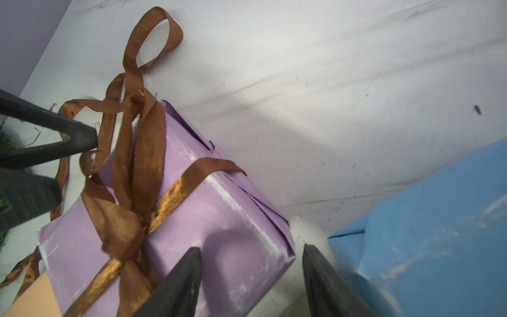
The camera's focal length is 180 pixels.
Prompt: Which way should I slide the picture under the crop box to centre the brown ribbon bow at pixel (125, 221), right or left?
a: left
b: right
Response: b

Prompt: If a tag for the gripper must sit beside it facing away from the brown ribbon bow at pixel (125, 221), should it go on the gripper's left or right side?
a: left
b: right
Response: b

